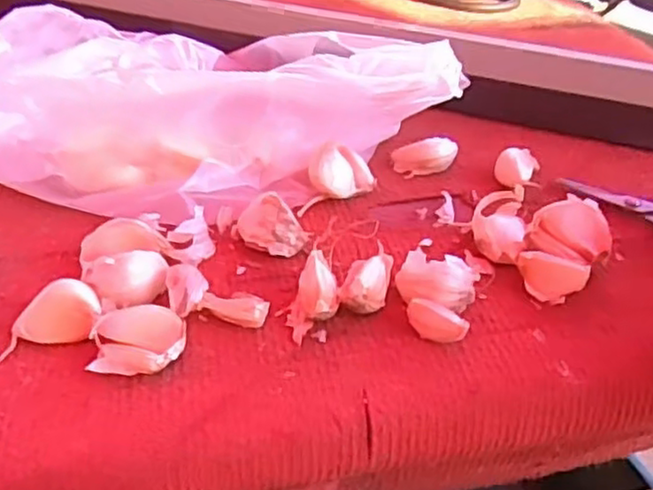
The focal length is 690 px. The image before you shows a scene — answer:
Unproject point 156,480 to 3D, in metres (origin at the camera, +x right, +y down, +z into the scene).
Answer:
(-0.056, 0.078, 0.227)

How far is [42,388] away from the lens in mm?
241

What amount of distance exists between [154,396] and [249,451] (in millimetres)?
39

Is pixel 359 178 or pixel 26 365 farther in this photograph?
pixel 359 178

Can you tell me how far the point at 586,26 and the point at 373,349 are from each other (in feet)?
1.380

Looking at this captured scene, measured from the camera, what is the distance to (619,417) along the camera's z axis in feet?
0.872

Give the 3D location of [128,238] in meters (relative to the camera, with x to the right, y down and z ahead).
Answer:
(-0.083, -0.003, 0.288)

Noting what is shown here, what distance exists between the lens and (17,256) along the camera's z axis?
0.998ft

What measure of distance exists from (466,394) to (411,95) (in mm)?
145

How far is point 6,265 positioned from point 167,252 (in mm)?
71

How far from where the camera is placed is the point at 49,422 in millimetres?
231

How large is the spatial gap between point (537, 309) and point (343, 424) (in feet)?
0.316

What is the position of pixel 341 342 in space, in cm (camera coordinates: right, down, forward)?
(0.6, 3.7, 26.3)

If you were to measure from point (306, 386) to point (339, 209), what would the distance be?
115mm

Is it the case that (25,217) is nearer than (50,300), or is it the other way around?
(50,300)

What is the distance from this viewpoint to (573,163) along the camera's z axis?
0.380m

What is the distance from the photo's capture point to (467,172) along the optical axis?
1.214 feet

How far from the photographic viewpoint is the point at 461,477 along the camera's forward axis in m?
0.293

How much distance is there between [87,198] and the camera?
324mm

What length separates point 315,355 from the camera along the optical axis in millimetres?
257

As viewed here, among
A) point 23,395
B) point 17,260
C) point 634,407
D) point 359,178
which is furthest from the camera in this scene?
point 359,178

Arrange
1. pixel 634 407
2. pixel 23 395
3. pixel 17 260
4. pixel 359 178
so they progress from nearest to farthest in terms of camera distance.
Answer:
pixel 23 395, pixel 634 407, pixel 17 260, pixel 359 178
